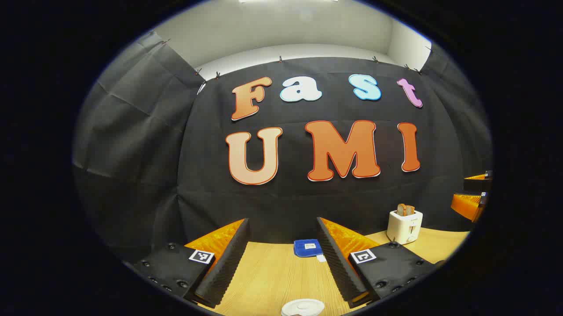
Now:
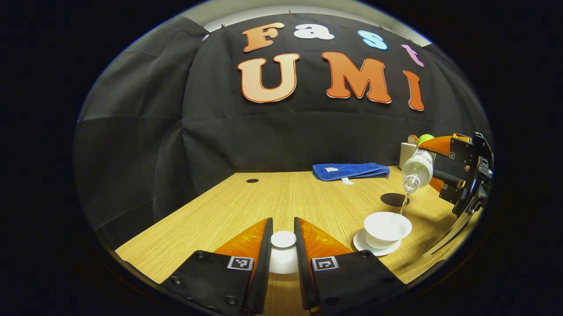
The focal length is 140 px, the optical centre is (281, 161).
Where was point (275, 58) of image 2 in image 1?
[259, 133]
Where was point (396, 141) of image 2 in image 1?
[386, 210]
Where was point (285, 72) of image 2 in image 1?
[267, 152]
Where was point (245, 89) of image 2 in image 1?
[232, 168]
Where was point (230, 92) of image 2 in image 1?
[220, 166]
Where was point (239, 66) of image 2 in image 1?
[227, 139]
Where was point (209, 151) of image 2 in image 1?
[201, 218]
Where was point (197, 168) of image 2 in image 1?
[190, 230]
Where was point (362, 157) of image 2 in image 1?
hidden
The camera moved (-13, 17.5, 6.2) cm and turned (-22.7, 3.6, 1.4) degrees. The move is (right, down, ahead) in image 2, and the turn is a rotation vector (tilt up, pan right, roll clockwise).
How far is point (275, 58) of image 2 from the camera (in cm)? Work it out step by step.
Same point in image 1: (259, 133)
Lens distortion: too large to triangulate
Depth ~ 53.0 cm
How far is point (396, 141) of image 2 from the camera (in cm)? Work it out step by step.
Same point in image 1: (386, 210)
Lens distortion: too large to triangulate
Depth ~ 59.3 cm
